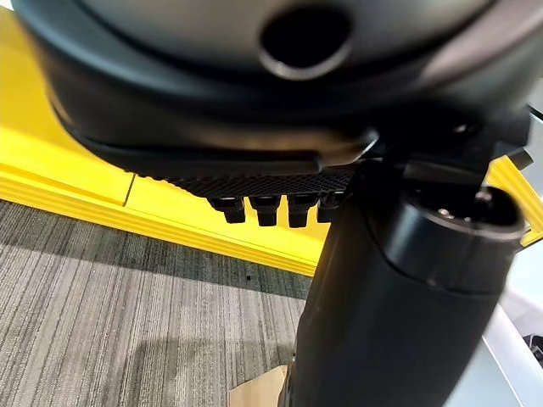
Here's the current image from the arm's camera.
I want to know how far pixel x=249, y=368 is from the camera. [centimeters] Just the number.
55.0
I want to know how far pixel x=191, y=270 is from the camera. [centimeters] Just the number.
60.5
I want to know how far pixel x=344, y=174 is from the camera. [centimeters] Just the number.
7.8
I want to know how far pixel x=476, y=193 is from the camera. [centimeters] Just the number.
6.1
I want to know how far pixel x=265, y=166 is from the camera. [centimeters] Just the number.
7.0
